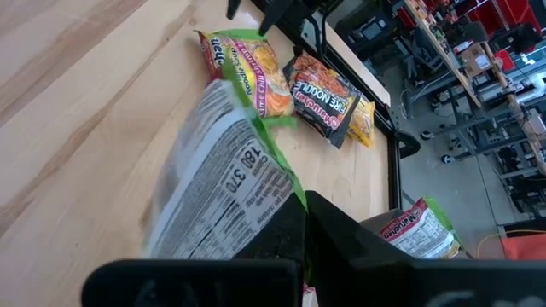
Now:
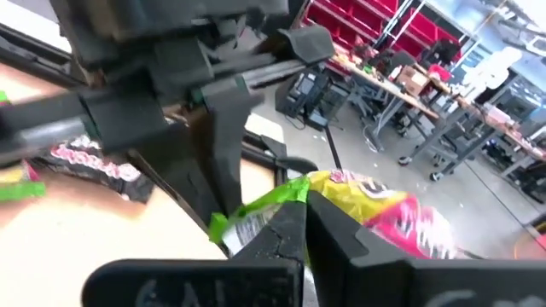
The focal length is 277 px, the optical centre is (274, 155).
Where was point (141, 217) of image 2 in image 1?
[327, 155]
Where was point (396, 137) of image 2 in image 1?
[426, 109]
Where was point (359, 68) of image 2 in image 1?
[431, 30]
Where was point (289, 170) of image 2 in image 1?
[400, 143]
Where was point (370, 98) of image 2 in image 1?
[421, 61]
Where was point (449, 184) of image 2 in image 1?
[454, 168]
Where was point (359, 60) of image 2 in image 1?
[433, 21]
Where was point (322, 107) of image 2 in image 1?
[376, 58]
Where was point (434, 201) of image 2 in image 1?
[436, 180]
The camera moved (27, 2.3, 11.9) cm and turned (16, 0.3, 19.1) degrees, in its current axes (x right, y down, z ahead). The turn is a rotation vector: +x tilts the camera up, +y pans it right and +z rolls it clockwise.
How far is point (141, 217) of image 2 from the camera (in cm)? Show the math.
Same point in image 1: (327, 155)
Lens distortion: small
Corrected for the turn = (327, 155) rotated by (-16, -0.3, -19.1) degrees = (337, 215)
Shift in x = 337 - 141 = 196 px
Pixels from centre = 337 - 274 = 63 px
Depth = (focal length * move right - pixels from centre * move ahead) / shift = (277 * 27 - 63 * 11.9) / 196 = (7479 - 749.7) / 196 = 6729.3 / 196 = 34.3 cm
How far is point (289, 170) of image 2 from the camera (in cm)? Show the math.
Same point in image 1: (400, 143)
Lens distortion: small
Corrected for the turn = (400, 143) rotated by (-16, -0.3, -19.1) degrees = (401, 179)
Shift in x = 401 - 289 = 112 px
Pixels from centre = 401 - 274 = 127 px
Depth = (focal length * move right - pixels from centre * move ahead) / shift = (277 * 27 - 127 * 11.9) / 112 = (7479 - 1511.3) / 112 = 5967.7 / 112 = 53.3 cm
